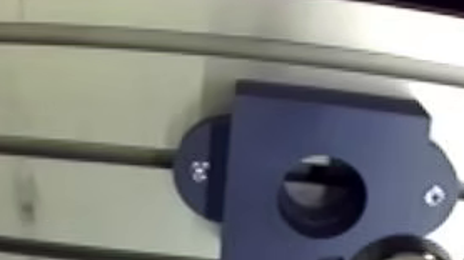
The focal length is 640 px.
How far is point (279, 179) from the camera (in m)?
0.243
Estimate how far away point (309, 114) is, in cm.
23.3
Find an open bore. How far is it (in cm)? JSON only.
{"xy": [322, 199], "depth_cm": 26.3}
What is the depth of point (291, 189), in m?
0.263
